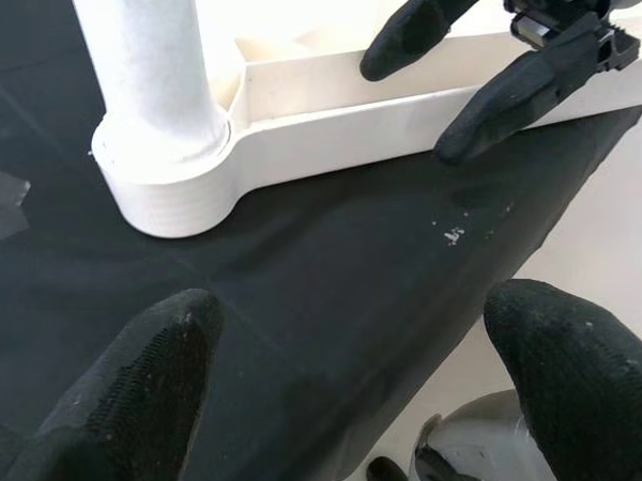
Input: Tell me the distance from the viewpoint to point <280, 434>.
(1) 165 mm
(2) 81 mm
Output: 1
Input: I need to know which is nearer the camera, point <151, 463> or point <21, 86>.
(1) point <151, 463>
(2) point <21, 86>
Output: 1
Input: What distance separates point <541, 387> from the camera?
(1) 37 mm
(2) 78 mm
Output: 2
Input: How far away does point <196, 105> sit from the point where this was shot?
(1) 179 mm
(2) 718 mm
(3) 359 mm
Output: 1
